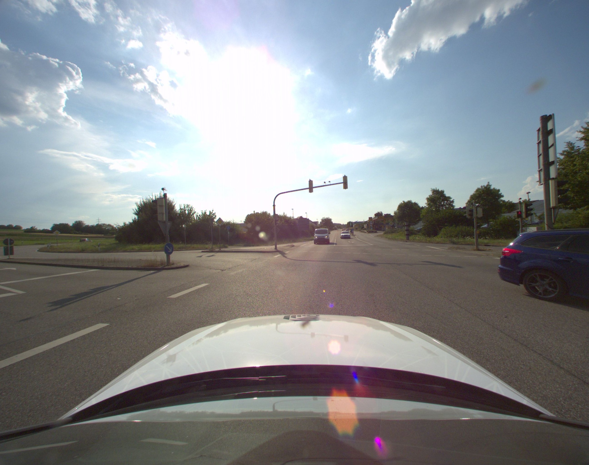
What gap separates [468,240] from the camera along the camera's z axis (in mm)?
20830

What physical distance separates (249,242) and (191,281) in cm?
3033

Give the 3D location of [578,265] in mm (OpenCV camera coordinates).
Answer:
(5238, 626, 4126)

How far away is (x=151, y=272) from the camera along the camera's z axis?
9.57 metres

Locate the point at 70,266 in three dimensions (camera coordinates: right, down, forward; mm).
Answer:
(-12893, 1965, 12473)

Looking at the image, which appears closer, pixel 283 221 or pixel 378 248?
pixel 378 248

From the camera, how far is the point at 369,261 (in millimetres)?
10952

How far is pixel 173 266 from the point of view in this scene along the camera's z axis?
10.5 meters

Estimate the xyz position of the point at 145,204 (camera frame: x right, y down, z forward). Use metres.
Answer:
(-31.84, -5.45, 45.76)

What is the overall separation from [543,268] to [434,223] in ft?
96.1

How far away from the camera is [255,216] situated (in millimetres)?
39107

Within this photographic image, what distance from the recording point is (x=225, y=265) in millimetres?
11142

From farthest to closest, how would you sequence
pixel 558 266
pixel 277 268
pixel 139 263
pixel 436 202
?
1. pixel 436 202
2. pixel 139 263
3. pixel 277 268
4. pixel 558 266

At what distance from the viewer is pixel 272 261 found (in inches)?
481

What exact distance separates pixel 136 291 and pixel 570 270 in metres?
10.1

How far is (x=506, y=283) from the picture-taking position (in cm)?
540

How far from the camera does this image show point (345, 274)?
308 inches

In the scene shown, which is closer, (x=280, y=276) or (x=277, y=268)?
(x=280, y=276)

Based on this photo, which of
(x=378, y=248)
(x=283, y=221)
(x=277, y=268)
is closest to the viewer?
(x=277, y=268)

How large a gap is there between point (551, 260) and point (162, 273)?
11.9 meters

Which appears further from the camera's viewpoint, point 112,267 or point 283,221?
point 283,221

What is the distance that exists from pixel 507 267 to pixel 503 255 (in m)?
0.29

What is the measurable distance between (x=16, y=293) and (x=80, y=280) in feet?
5.70
